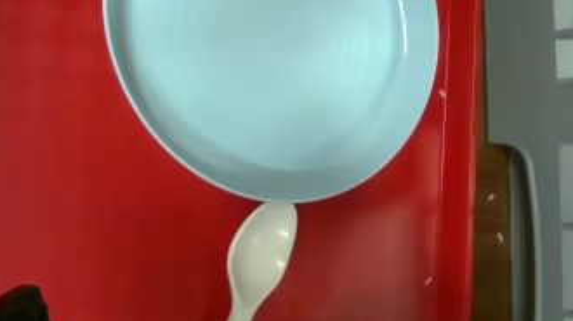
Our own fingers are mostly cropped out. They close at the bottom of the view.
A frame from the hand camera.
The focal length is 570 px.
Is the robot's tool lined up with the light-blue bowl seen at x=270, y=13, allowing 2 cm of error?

No.

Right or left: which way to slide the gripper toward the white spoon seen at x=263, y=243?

left

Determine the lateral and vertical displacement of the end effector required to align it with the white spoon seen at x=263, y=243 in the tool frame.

Left: 3.1 cm and down: 10.8 cm.

